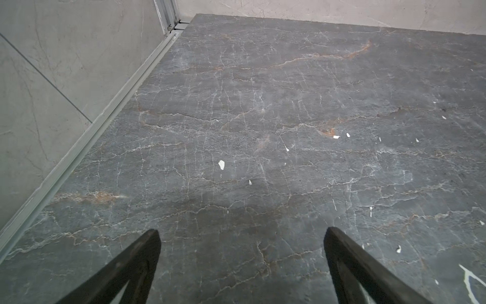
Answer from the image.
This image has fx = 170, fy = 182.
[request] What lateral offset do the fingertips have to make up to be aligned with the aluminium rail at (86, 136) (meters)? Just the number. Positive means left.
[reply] 0.236
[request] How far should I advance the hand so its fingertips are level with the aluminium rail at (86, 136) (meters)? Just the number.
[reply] 0.182
